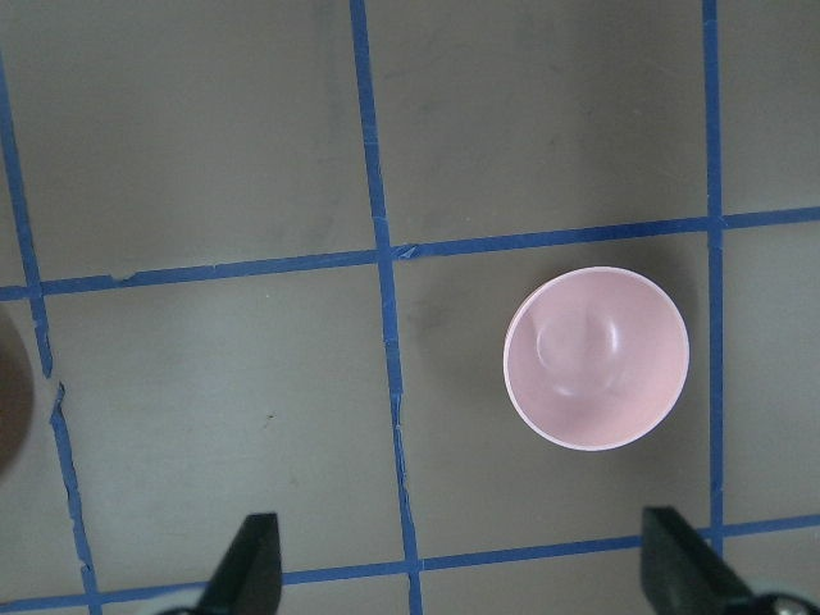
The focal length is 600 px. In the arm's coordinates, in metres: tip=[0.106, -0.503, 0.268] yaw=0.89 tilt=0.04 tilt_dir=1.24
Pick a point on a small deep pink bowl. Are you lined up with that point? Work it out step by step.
Small deep pink bowl: pixel (596, 346)
Spot straight below the gripper: (417, 357)
Gap right in the image ≈ 0.130 m
Gap up in the image ≈ 0.003 m
Image right, in the arm's axes = (cos(yaw), sin(yaw)) = (cos(0.89), sin(0.89)) = (0.629, 0.777)
Image up, in the arm's axes = (-sin(yaw), cos(yaw)) = (-0.777, 0.629)
Move = gap right × image right + gap up × image up = 0.130 × (0.629, 0.777) + 0.003 × (-0.777, 0.629) = (0.079, 0.103) m
New position = tip + move = (0.106, -0.503) + (0.079, 0.103) = (0.185, -0.400) m
Distance to move = √(0.079² + 0.103²) = 0.130 m
Lined up (within 0.02 m)? 0.130 ≥ 0.02, so no
